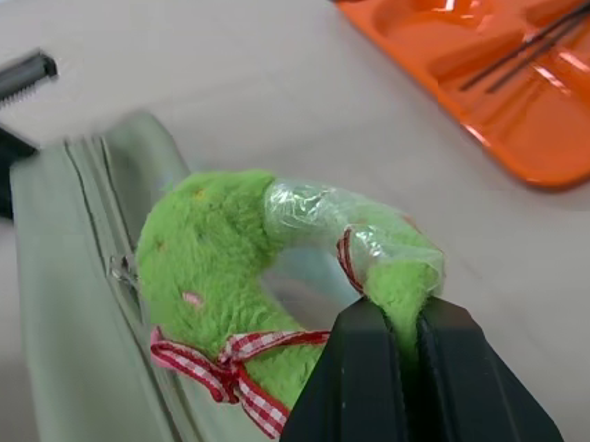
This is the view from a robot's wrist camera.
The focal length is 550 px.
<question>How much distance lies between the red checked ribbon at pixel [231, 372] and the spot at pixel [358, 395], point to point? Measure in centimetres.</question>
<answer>5.8 cm</answer>
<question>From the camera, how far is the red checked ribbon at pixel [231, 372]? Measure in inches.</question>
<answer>4.6 in</answer>
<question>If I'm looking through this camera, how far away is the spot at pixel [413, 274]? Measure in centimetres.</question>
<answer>8.9 cm</answer>
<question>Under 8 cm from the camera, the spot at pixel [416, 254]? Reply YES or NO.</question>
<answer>NO</answer>
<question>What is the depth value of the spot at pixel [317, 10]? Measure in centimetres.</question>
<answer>57.2 cm</answer>
